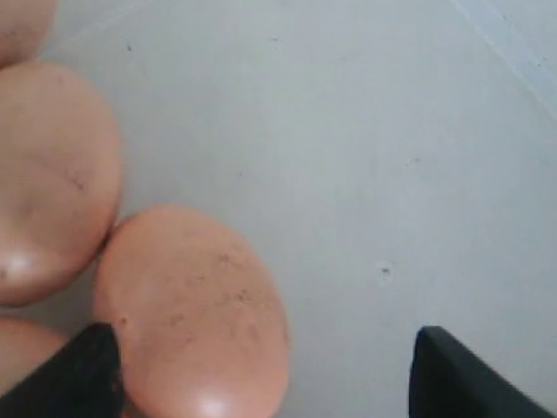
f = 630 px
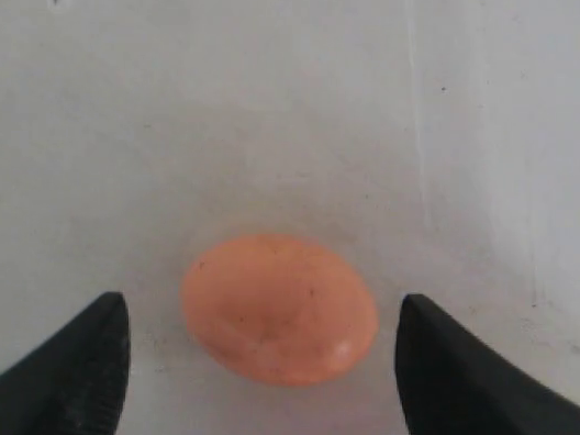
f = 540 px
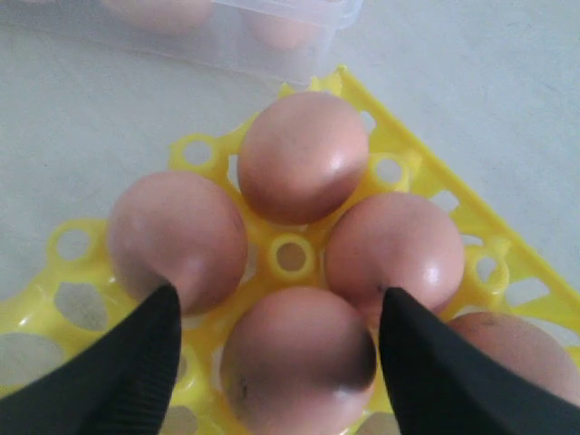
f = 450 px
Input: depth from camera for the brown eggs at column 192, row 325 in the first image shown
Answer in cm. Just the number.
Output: 12.4
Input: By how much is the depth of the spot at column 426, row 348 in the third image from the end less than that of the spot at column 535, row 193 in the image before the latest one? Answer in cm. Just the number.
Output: 8.7
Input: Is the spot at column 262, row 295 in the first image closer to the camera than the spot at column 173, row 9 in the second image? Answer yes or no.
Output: yes
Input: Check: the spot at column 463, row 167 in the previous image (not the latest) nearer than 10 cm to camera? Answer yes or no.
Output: no
